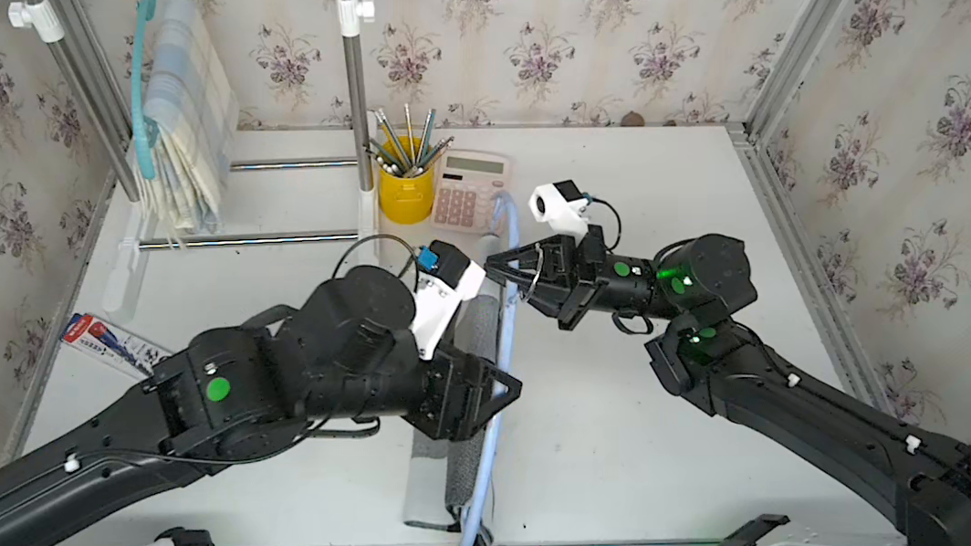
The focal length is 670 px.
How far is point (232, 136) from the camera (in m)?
1.025
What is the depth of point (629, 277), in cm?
62.9
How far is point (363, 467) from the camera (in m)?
0.843
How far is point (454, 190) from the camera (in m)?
1.112
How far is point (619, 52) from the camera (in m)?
1.166
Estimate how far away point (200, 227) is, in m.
0.916
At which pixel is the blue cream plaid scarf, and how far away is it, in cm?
(192, 120), 84.9 cm
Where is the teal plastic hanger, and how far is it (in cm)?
(149, 130), 77.5 cm
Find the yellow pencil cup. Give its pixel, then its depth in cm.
(401, 200), 103.5 cm
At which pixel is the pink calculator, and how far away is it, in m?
(465, 182), 1.121 m
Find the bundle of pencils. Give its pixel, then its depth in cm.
(407, 152), 106.9 cm
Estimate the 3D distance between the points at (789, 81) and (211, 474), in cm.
114.5
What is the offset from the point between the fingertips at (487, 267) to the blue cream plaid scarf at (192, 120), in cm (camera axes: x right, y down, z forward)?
-35.5, -16.2, 21.0
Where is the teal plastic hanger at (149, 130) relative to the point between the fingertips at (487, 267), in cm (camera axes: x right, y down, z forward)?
-37.9, -14.4, 13.6
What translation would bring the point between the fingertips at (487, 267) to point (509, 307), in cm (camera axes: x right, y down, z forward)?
1.8, 3.4, -2.3
